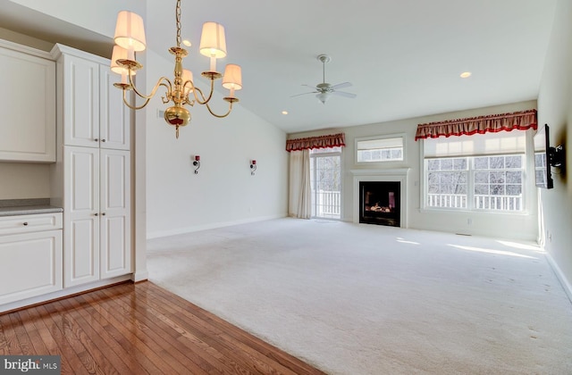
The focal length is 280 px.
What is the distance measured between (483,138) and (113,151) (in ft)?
21.7

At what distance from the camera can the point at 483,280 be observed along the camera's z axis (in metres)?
3.22

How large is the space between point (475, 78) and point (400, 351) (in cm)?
479

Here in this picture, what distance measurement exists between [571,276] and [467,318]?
133cm

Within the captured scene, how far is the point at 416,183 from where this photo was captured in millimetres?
6582

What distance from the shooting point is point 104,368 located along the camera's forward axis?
1.71 metres

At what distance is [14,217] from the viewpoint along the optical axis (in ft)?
7.96

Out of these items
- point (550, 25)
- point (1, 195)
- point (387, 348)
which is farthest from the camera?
point (550, 25)

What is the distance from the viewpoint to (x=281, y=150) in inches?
342

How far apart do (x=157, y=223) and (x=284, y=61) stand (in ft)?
13.2

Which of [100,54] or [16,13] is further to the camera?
[100,54]

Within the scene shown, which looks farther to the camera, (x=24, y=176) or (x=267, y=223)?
(x=267, y=223)

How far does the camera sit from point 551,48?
358 centimetres

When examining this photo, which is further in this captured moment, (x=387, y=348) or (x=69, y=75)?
(x=69, y=75)

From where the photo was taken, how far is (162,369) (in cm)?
171

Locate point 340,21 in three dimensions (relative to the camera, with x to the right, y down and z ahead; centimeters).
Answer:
(73, -224, 374)

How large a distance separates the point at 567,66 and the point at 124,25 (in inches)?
154

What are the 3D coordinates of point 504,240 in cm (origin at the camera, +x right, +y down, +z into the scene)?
(414, 101, 525)

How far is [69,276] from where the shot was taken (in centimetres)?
273

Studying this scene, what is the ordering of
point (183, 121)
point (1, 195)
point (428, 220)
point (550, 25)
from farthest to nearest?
point (428, 220), point (550, 25), point (1, 195), point (183, 121)

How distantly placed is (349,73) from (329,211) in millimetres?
4342

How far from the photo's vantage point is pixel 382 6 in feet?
11.2

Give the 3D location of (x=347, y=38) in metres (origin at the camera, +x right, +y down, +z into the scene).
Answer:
(0.90, -2.18, 4.06)
